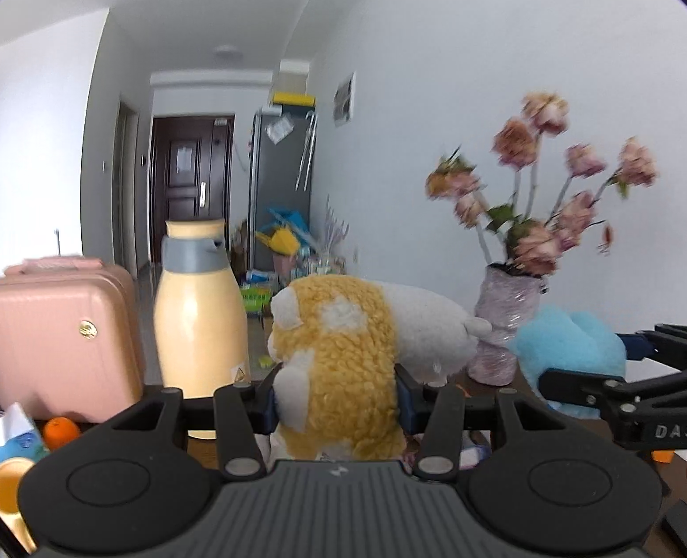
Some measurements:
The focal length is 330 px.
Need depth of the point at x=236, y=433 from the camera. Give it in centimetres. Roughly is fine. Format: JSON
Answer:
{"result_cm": 7}
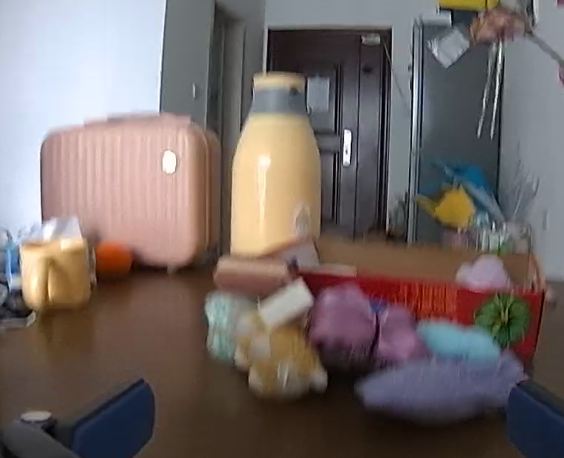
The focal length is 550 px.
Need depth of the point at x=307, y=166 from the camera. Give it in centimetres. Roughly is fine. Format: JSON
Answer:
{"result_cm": 83}
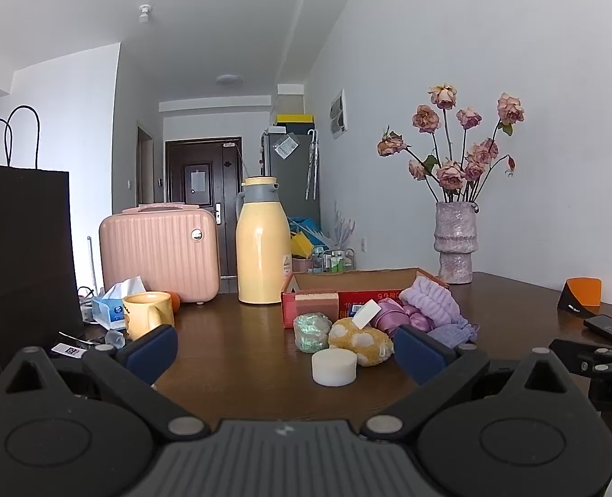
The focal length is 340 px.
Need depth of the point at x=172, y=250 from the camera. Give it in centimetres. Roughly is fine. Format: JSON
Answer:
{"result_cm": 78}
